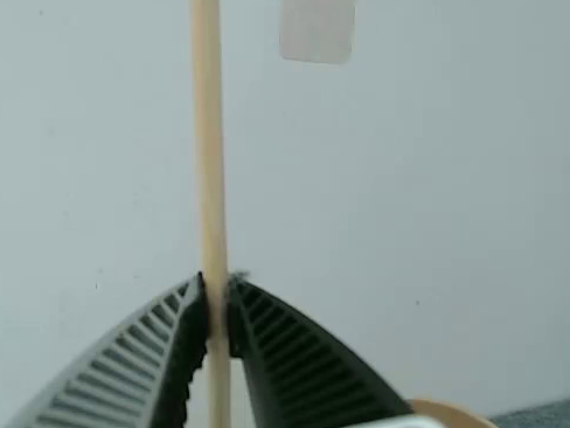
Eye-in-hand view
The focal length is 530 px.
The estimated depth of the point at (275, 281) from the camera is 16 inches.
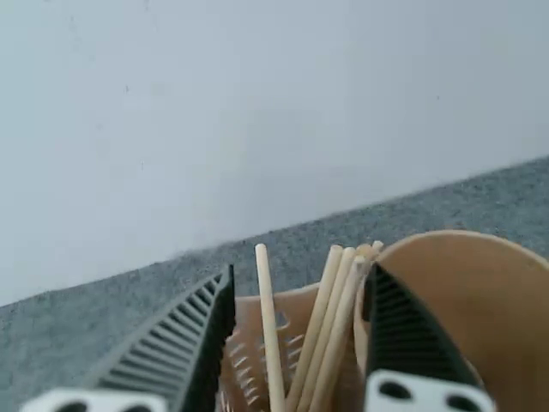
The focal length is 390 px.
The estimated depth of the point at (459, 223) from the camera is 12 inches.
